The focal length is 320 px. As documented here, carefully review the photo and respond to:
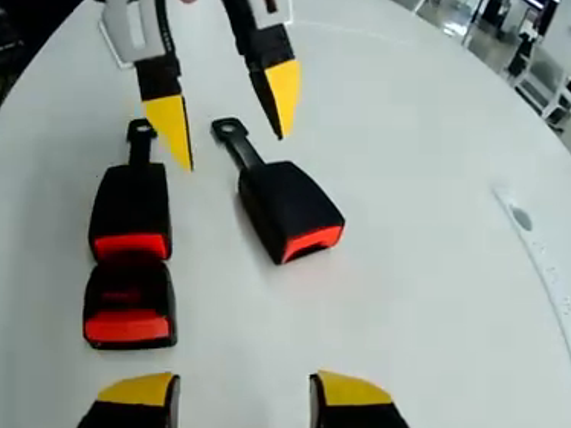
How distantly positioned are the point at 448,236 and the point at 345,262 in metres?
0.118

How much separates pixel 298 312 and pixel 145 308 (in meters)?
0.093

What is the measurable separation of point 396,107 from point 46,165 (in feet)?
1.347

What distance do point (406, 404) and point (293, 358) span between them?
8.3 centimetres

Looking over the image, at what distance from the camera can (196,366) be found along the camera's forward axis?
158mm

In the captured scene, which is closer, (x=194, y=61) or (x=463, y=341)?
(x=463, y=341)

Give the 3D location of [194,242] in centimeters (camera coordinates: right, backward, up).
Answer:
(-6.0, -20.8, -1.9)

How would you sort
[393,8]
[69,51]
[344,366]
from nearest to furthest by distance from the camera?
[344,366], [69,51], [393,8]

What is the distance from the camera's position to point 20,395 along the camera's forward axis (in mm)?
114

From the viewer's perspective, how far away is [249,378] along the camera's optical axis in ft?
0.530

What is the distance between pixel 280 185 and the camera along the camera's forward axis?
220mm

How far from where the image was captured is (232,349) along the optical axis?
170mm

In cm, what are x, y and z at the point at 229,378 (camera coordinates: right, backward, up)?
(-2.8, -15.9, -9.0)

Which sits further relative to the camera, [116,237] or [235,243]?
[235,243]

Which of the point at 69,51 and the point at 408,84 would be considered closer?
the point at 69,51

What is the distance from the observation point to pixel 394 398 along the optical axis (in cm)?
17.1

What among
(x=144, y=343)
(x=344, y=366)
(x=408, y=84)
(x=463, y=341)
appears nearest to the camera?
(x=144, y=343)

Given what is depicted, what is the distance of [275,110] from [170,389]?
0.150 m

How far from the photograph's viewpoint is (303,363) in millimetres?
174

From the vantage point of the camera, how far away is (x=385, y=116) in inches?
14.90

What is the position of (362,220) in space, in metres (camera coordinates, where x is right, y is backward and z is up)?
(0.062, -0.256, -0.005)

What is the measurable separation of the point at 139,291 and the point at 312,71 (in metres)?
0.374

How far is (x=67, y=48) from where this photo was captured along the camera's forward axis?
0.363 metres
